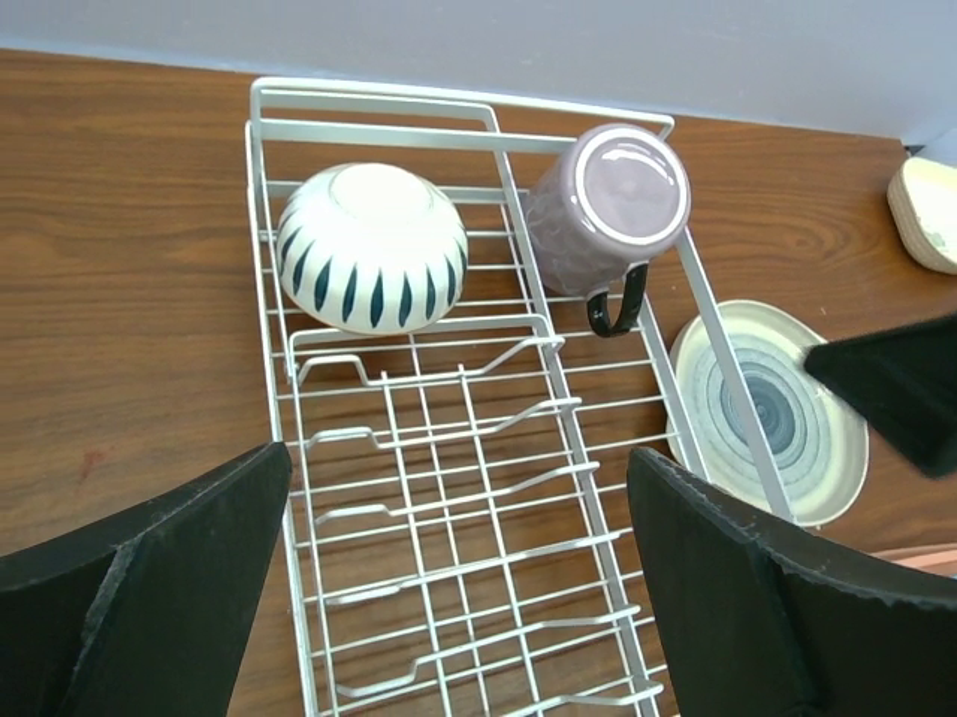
Give me the side offset to the black handle seen at <633, 298>, measured from the fingertips. Use a full sentence.
The TCP must translate sideways to align with the black handle seen at <633, 298>, by 9.6 cm right.
How deep is the cream plate seen at <815, 433> relative to the fingertips, in the gripper's pointing direction? Use a full sentence.
The along-axis distance from the fingertips to the cream plate seen at <815, 433> works out to 19.4 cm.
How far left or right should I steer the arm to line up with the cream plate seen at <815, 433>? Use a full sentence.
The sideways correction needed to align the end effector with the cream plate seen at <815, 433> is 28.2 cm right.
how much further does the gripper need to advance to be level with the cup seen at <609, 208>
Use a full sentence.
Along the tool axis, the cup seen at <609, 208> sits beyond the tool tip by 20.5 cm.
How far to the left or right of where the gripper is pointing is the white bowl seen at <370, 242>? Use a full sentence.
The off-center distance of the white bowl seen at <370, 242> from the gripper centerline is 5.1 cm left.
sideways offset the cup seen at <609, 208> vs gripper
Use a full sentence.
In the left-right direction, the cup seen at <609, 208> is displaced from the claw by 7.8 cm right.
